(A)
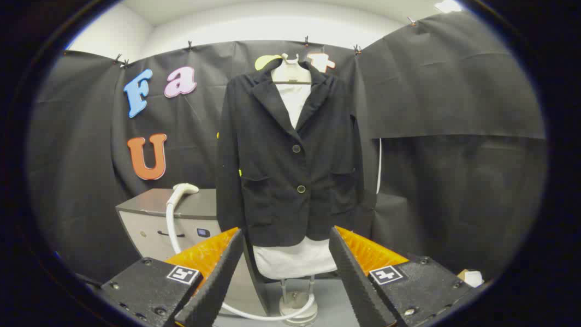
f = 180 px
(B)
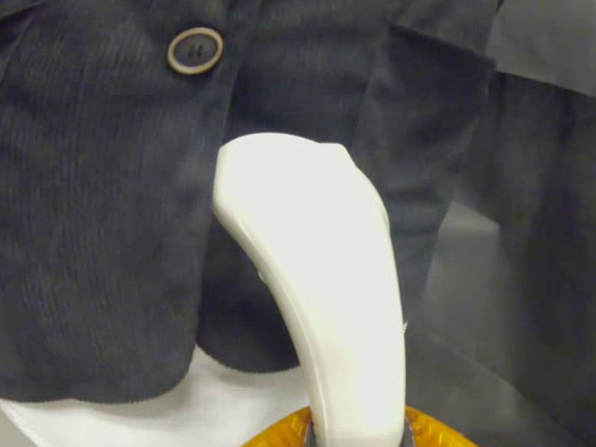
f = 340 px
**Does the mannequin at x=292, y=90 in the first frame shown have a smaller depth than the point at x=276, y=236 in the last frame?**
no

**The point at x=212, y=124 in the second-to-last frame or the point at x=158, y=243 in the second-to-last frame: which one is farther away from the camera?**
point at x=212, y=124 in the second-to-last frame

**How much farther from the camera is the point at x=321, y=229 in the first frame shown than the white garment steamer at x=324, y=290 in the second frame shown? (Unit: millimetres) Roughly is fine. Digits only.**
378

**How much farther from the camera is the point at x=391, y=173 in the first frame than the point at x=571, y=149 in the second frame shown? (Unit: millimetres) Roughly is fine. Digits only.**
501

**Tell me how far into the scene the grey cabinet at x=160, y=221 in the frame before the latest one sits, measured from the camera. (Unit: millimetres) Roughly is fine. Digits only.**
421

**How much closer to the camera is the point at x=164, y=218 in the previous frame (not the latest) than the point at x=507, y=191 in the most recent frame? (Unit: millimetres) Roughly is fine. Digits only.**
128

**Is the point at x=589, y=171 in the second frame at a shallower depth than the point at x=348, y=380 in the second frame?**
no

